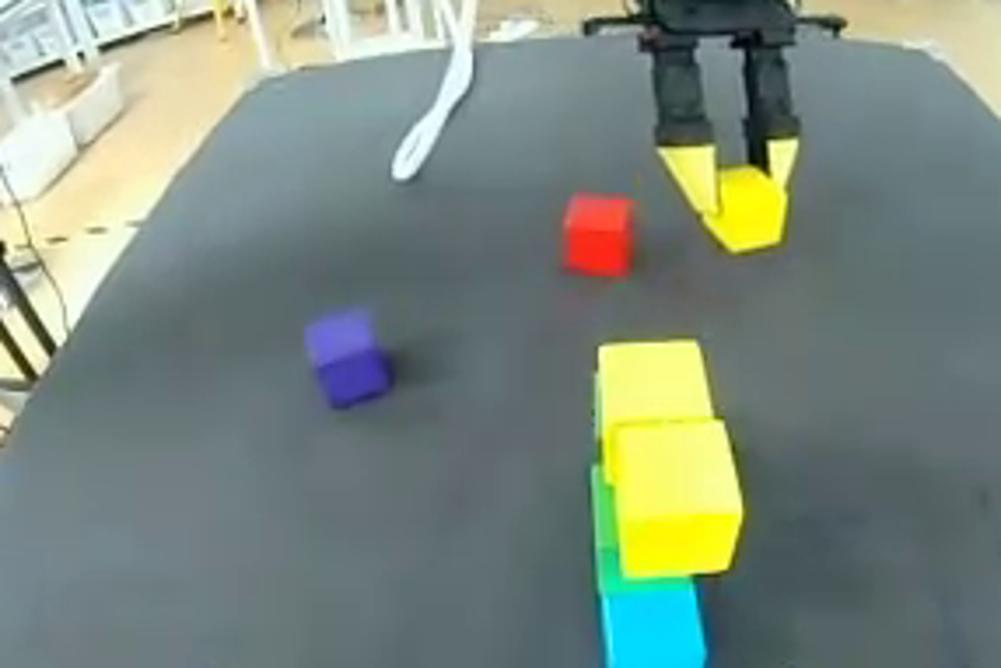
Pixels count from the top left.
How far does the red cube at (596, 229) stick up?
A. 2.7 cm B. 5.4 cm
A.
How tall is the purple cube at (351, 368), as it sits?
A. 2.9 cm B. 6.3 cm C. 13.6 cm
A.
